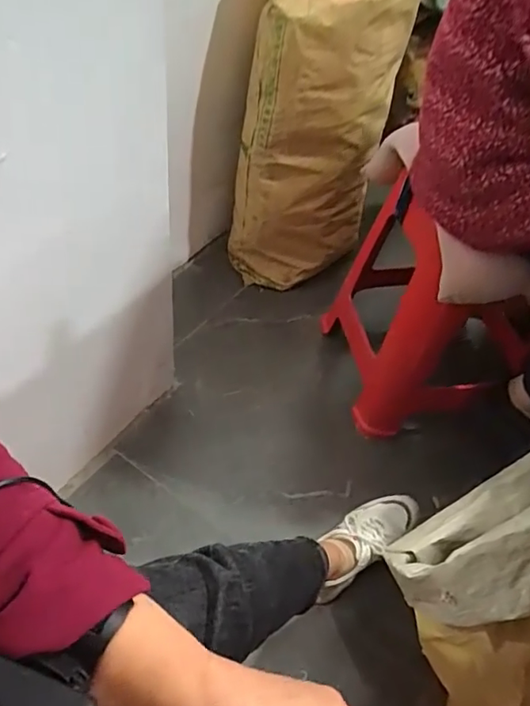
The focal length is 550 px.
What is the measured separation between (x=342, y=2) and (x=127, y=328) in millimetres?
726

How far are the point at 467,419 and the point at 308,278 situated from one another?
0.560 metres

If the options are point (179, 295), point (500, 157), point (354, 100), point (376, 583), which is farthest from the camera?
point (179, 295)

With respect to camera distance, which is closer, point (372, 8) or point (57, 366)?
point (57, 366)

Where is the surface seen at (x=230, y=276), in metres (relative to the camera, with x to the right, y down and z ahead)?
(-0.092, -0.198, 1.462)

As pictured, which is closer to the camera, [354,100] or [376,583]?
[376,583]

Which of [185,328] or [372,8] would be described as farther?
[185,328]

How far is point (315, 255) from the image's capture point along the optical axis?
56.49 inches

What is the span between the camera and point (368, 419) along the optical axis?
117.6cm

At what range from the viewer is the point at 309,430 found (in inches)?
46.16

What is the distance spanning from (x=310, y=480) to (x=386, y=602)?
0.895 feet

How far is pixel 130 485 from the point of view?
104.1 centimetres

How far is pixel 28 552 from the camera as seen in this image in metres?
0.268

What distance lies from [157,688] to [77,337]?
0.671 m

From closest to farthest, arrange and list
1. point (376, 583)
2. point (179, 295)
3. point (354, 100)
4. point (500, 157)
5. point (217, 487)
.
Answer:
point (500, 157) → point (376, 583) → point (217, 487) → point (354, 100) → point (179, 295)

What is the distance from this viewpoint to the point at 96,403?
3.290 feet

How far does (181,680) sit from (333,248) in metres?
1.270

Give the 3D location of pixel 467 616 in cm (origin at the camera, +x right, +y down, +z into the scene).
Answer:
(24.9, 32.5, 66.6)

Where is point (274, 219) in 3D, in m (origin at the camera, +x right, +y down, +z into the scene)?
(0.020, -0.320, 1.370)

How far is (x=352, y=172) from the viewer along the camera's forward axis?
1337 millimetres

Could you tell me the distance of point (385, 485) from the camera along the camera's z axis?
1118mm

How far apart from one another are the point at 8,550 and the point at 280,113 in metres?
1.104

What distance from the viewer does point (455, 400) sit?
1122 mm
